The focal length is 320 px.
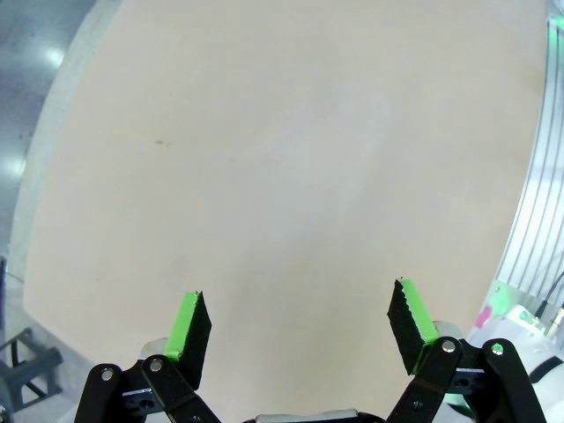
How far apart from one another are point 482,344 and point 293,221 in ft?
1.287

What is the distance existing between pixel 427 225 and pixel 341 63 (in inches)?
8.19

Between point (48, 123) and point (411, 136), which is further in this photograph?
point (48, 123)

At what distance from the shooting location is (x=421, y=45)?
32.5cm

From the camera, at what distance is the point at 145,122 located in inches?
13.93

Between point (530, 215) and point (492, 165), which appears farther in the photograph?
point (530, 215)

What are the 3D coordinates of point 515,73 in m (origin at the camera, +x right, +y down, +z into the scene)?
(0.311, -0.190, 0.314)

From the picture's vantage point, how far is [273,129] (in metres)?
0.342

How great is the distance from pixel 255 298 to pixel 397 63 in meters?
0.318

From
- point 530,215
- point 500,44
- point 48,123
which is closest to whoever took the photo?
point 500,44

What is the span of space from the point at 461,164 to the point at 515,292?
12.00 inches

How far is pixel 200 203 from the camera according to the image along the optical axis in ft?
1.151

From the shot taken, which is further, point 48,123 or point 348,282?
point 48,123

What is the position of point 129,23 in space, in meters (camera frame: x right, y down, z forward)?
(-0.214, -0.270, 0.354)

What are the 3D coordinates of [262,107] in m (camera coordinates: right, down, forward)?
(-0.022, -0.121, 0.343)

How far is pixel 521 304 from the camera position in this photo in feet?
1.438

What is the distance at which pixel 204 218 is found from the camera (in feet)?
1.151

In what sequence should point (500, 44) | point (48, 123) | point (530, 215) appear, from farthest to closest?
point (48, 123) → point (530, 215) → point (500, 44)

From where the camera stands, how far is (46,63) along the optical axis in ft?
4.364

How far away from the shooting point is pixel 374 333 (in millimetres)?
338

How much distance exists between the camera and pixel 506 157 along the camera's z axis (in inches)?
12.59

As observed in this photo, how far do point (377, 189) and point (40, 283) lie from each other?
1.590 ft

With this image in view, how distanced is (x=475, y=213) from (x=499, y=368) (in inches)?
11.74
